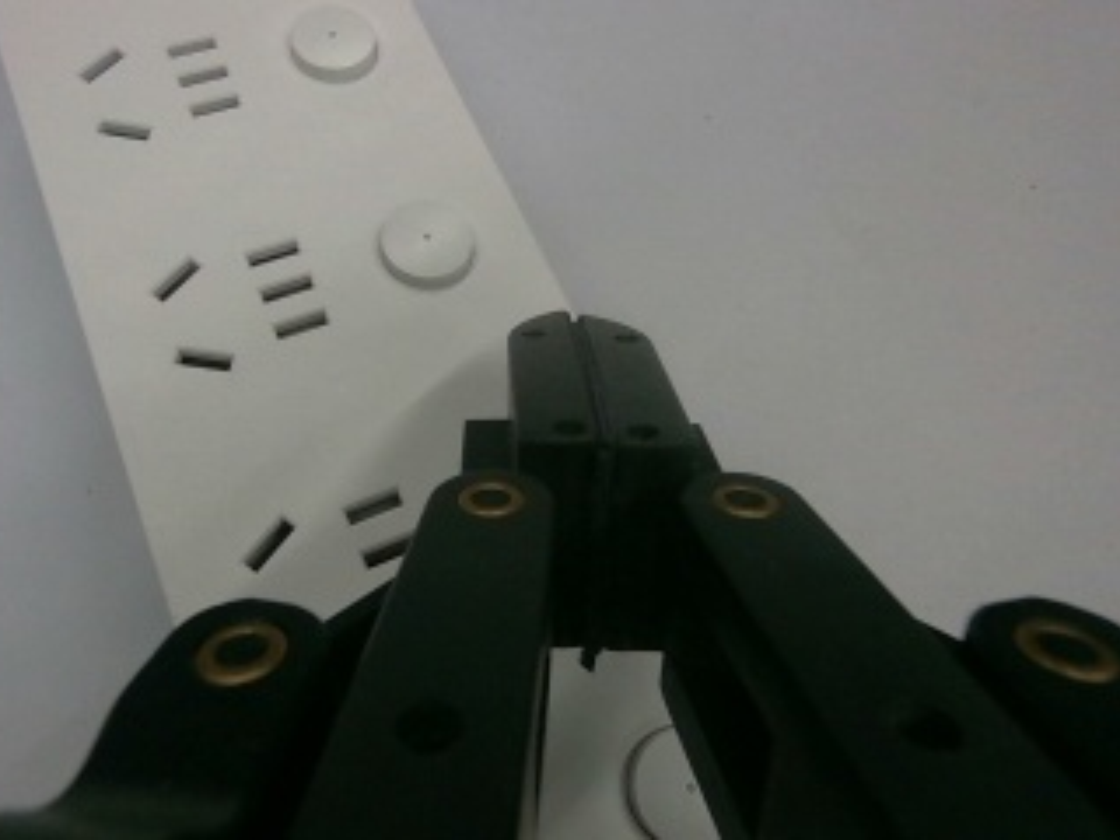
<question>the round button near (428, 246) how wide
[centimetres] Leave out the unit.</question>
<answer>1.5</answer>
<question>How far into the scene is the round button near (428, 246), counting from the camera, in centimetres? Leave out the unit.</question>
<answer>11.8</answer>
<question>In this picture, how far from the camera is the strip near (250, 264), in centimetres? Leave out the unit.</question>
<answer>11.4</answer>
